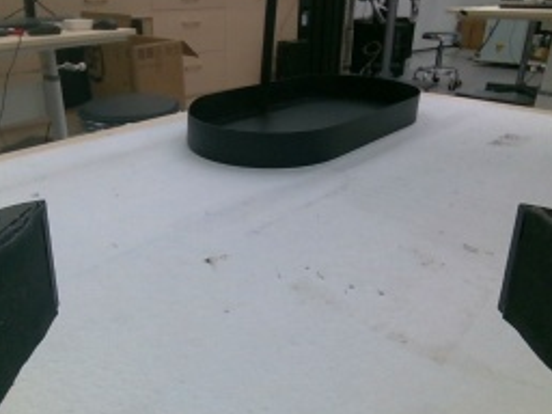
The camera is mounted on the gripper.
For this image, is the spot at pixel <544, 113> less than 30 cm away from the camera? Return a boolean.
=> False
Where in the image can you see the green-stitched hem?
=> Not in view
